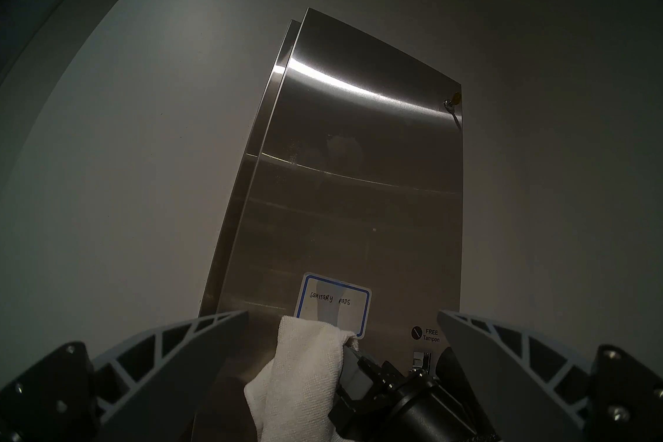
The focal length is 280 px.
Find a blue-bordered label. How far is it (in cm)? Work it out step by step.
Location: (333, 301)
Endpoints: (298, 295), (367, 314)
Size in the image = √((367 - 298)² + (314 - 295)²) = 72 px
Real size ≈ 8.3 cm
Distance = focal length × real size / size in the image = 280 × 8.3 / 72 = 32.3 cm
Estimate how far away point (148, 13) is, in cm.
35.1
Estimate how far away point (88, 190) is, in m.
0.284
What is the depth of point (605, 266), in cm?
46.1
